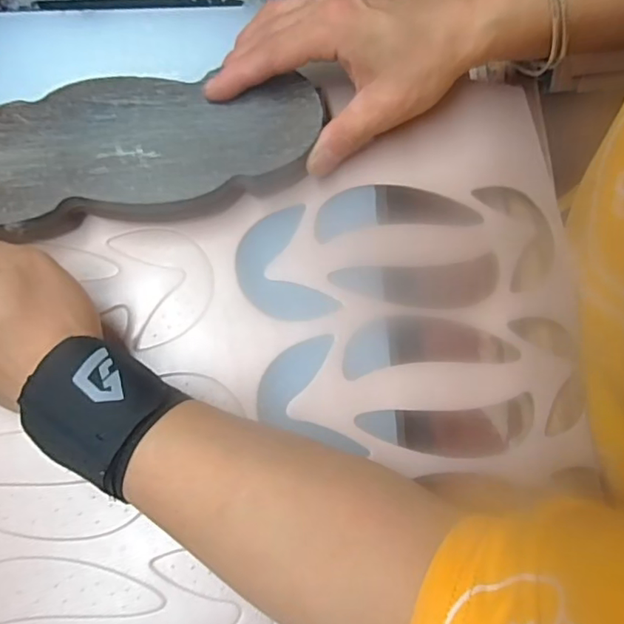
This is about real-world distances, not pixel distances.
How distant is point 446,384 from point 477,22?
188mm

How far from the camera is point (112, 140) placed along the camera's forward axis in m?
0.288

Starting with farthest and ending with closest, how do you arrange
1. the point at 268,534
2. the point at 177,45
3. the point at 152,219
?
the point at 177,45 > the point at 152,219 > the point at 268,534

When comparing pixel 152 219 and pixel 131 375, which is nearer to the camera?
pixel 131 375

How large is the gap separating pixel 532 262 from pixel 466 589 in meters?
0.197

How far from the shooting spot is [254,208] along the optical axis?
30.1 cm

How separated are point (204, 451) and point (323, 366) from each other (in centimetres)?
8.6

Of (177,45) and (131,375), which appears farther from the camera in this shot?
(177,45)

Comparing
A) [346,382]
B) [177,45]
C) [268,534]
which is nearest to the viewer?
[268,534]

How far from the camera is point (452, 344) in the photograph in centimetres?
28.3

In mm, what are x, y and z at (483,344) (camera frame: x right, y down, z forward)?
(95, 19, 285)

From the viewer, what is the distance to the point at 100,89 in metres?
0.299

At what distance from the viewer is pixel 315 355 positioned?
27.5cm

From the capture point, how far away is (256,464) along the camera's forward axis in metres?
0.204

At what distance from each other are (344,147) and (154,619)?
25.3cm

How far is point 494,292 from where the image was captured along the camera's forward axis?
0.296 m

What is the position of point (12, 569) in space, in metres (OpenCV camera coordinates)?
(-0.139, 0.121, 0.244)

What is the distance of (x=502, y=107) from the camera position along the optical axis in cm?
34.8

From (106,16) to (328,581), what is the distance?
0.355 meters

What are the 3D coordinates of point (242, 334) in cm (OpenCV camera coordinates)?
(-3.5, 1.3, 27.9)

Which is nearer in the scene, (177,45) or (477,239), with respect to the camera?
(477,239)

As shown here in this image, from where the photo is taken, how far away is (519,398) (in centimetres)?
28.2

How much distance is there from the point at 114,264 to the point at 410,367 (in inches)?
6.62
